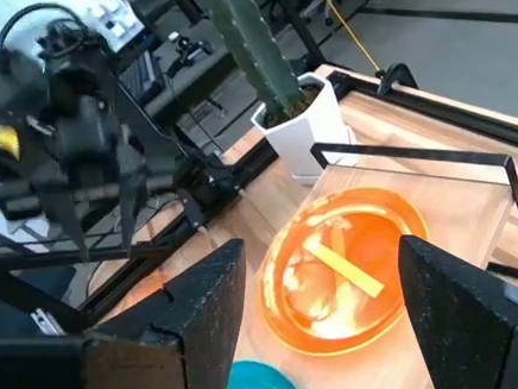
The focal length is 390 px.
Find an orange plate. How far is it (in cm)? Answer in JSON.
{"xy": [374, 244], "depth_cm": 33.3}
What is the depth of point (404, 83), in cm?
72.2
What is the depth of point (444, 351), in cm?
8.0
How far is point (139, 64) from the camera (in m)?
1.302
